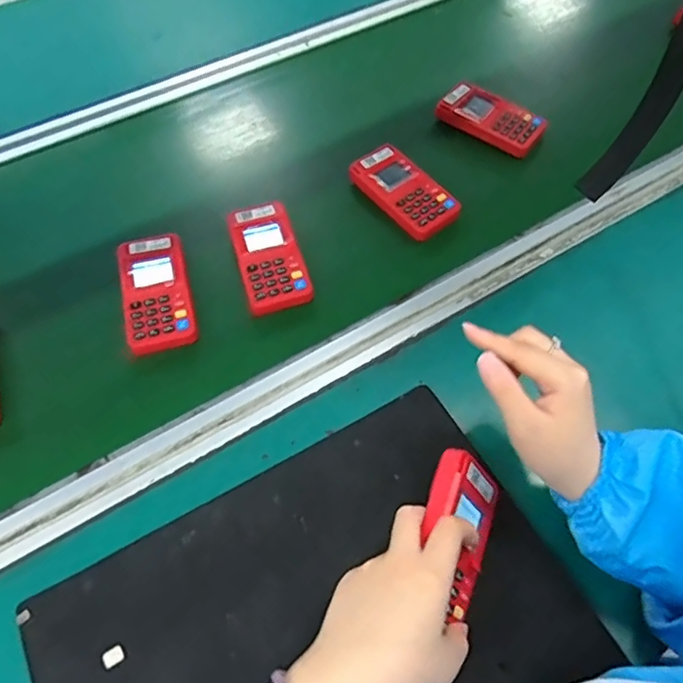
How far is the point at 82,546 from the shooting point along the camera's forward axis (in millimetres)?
426

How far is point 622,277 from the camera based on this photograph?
0.56m

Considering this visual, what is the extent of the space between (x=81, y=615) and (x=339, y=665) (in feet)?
0.68

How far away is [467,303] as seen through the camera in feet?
1.78

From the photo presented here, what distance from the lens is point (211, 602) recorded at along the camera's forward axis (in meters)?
0.41

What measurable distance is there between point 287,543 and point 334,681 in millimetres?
138

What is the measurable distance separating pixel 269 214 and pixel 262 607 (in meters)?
0.37

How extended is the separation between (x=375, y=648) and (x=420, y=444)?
0.18 metres

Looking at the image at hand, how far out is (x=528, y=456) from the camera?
0.38 m

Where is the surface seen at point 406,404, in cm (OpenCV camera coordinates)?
(5.5, 5.3, 48.0)

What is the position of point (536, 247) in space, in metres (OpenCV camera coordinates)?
(0.199, -0.096, 0.582)

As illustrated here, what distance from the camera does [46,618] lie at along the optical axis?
1.313 feet

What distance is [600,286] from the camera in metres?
0.56

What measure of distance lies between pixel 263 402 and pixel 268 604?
16.3 centimetres

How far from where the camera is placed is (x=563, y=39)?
1.03 meters

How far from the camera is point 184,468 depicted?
1.529ft

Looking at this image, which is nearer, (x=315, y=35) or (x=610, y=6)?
(x=315, y=35)

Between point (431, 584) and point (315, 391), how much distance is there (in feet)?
0.69

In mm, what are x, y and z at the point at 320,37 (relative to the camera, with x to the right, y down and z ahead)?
(-29, -414, 777)

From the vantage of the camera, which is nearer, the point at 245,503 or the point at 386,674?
the point at 386,674

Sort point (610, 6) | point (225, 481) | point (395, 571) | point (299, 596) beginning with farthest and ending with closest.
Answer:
point (610, 6)
point (225, 481)
point (299, 596)
point (395, 571)

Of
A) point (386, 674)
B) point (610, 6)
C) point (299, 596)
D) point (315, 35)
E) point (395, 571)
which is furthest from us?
point (610, 6)

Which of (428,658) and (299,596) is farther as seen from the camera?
(299,596)
